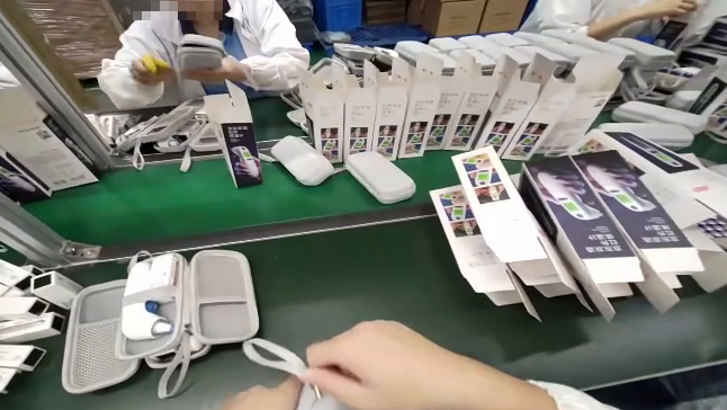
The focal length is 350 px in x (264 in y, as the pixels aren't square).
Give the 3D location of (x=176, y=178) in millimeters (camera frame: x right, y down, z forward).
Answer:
(-423, -80, 755)

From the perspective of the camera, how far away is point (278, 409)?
0.304 m

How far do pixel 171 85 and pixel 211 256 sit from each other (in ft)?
2.539

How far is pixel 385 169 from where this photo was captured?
692 mm

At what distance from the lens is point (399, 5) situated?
9.647ft

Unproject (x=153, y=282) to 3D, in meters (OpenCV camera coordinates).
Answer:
(-0.277, 0.135, 0.437)

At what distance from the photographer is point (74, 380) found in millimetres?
378

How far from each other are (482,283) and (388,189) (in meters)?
0.281

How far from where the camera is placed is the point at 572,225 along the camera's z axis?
1.397ft

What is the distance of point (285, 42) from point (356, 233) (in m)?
0.693

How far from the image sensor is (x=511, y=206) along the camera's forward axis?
0.442m

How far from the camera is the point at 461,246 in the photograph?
49.5cm

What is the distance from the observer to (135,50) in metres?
0.780

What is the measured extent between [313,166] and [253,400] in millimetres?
491

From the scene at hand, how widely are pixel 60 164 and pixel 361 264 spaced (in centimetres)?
65.9

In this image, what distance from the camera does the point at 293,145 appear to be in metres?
0.716

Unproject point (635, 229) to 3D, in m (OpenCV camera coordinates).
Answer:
(0.303, 0.036, 0.427)
